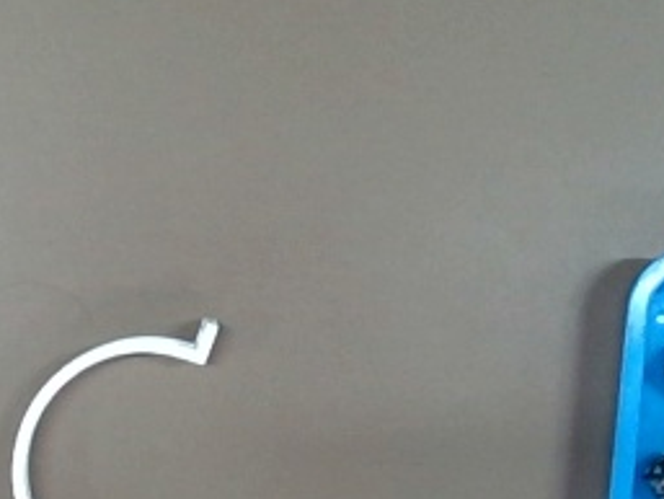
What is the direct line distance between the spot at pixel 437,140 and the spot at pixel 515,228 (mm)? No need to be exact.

73

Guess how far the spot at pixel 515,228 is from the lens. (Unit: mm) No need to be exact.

661

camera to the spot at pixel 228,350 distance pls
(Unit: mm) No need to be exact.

616

